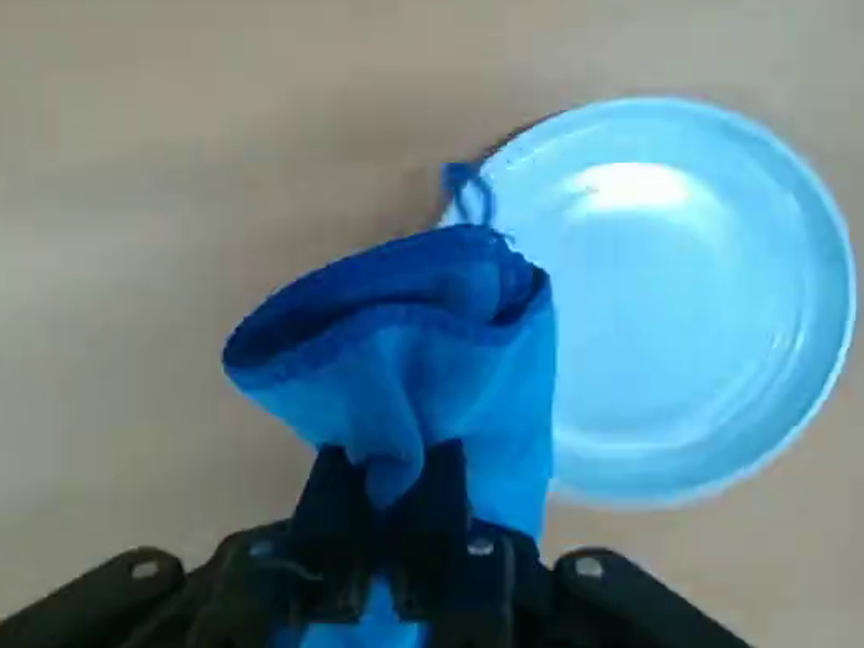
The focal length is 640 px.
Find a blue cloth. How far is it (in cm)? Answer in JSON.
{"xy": [412, 346], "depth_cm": 13.1}
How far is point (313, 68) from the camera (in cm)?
30.8
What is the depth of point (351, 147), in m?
0.316
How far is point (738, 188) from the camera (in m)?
0.291
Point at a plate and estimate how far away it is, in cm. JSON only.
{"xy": [688, 239], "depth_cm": 30.3}
